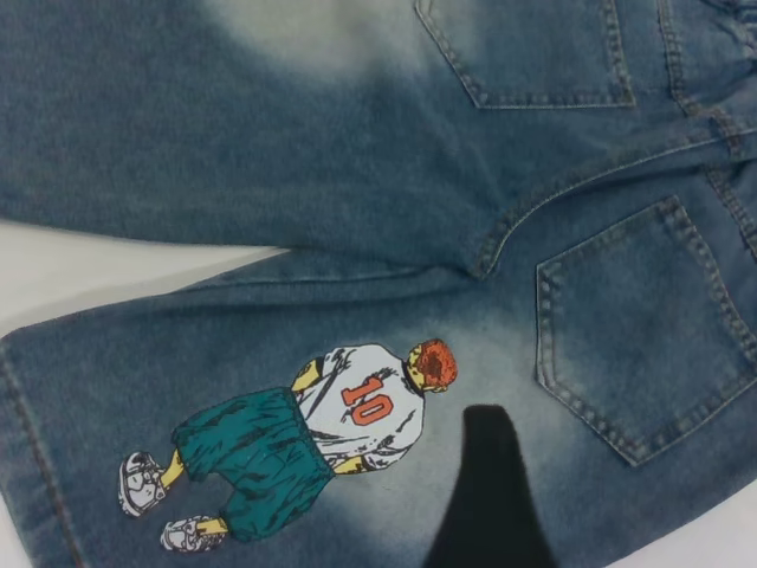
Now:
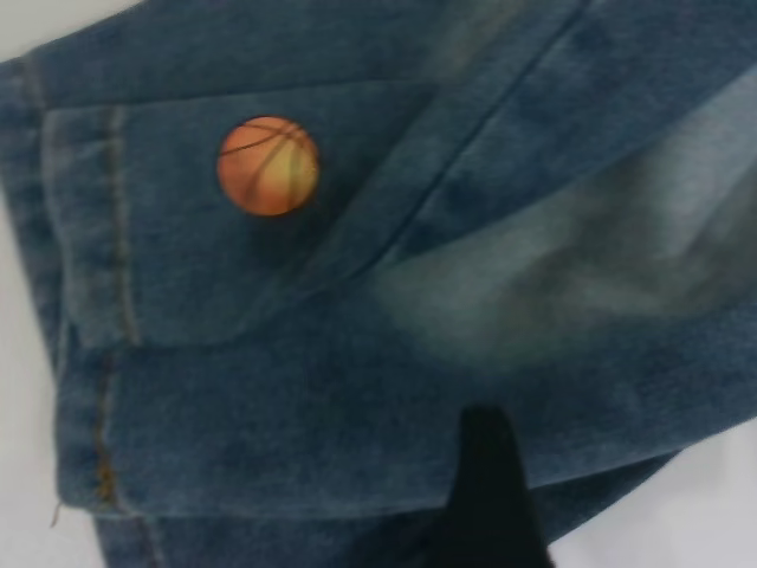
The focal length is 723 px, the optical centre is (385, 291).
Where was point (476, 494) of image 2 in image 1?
on the gripper
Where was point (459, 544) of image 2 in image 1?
on the gripper
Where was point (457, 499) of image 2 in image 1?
on the gripper
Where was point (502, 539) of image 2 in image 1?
on the gripper
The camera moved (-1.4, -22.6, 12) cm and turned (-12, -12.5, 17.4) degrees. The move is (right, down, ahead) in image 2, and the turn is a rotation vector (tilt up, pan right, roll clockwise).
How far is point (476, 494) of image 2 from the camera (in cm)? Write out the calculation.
Same point in image 1: it moves with the camera, so can't triangulate
Depth by eye ≈ 9.7 cm
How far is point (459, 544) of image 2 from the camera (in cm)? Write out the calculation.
Same point in image 1: it moves with the camera, so can't triangulate
Depth by eye ≈ 8.5 cm
